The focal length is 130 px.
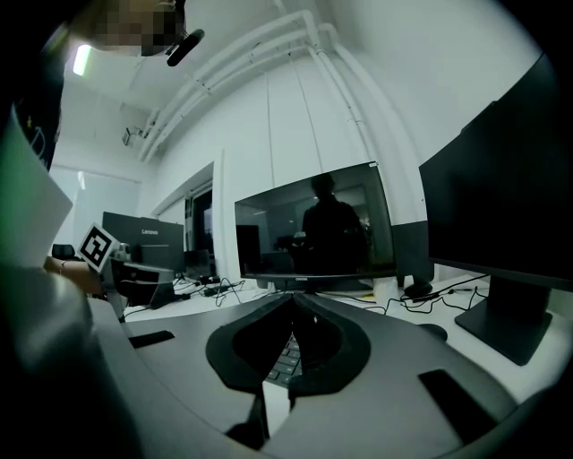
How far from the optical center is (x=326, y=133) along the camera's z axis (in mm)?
697

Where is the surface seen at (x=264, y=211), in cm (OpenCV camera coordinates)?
(-11.4, -7.1, 54.5)

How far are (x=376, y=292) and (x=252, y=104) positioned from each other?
1595mm

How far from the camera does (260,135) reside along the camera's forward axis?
879 mm

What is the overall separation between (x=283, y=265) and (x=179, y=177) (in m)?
1.790

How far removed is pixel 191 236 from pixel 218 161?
963mm

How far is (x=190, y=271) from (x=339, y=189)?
1239 millimetres

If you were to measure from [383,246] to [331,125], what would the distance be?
752 millimetres

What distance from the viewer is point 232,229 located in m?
0.915

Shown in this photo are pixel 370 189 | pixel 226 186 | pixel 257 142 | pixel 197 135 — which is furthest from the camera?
pixel 197 135

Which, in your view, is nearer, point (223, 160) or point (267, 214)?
point (267, 214)

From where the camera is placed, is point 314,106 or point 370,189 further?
point 314,106

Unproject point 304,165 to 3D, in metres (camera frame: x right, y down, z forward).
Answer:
(0.071, -0.364, 0.738)

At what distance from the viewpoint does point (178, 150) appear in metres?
1.469

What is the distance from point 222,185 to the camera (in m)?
0.985

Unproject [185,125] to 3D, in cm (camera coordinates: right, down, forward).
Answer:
(-169.2, -164.1, 149.7)

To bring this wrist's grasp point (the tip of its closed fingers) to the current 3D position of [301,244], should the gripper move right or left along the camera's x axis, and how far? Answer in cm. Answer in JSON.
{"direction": "right", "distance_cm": 3.8}

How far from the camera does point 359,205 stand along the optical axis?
0.393 m

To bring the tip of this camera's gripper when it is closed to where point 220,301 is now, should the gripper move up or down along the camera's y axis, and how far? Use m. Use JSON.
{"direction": "down", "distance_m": 0.288}

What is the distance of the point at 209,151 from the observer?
3.648 ft

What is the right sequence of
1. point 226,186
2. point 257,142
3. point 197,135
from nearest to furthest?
point 257,142, point 226,186, point 197,135

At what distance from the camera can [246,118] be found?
0.955m

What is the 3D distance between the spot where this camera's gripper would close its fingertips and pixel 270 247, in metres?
0.427

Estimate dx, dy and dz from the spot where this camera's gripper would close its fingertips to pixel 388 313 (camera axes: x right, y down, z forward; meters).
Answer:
(0.284, 0.193, 0.200)

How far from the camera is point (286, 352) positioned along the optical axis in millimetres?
225

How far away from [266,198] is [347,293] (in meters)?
0.505

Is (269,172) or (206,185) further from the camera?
(206,185)
